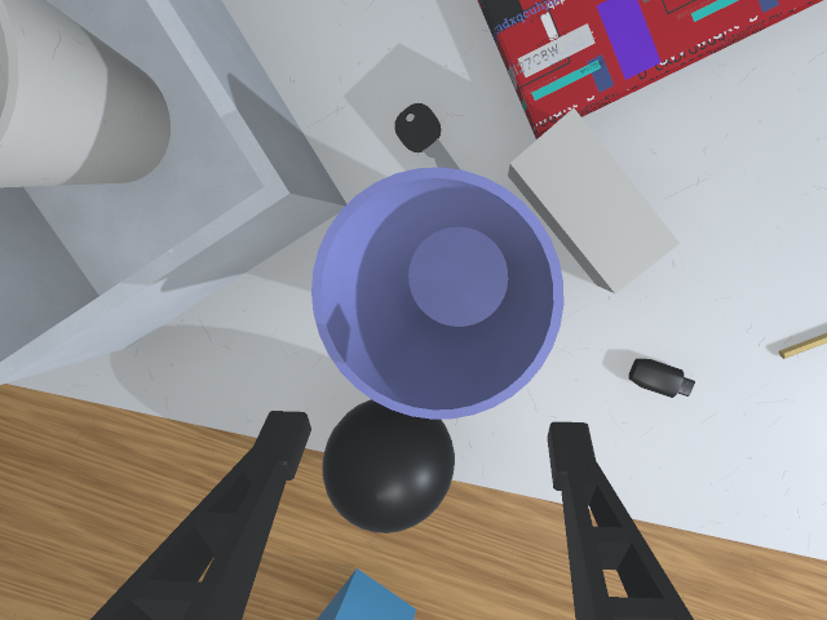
| the bin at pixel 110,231 lateral offset from the jaws (centimeters; count left as positive) | +16.4 |
| the key at pixel 423,134 lateral offset from the jaws (centimeters; count left as positive) | +1.3 |
| the block at pixel 591,204 lateral offset from the jaws (centimeters; use signs: + is left) | -5.5 |
| the ball lateral offset from the jaws (centimeters; count left as positive) | +2.1 |
| the cup at pixel 49,102 lateral offset from the jaws (centimeters; count left as positive) | +12.3 |
| the plug lateral offset from the jaws (centimeters; positive means left) | -9.6 |
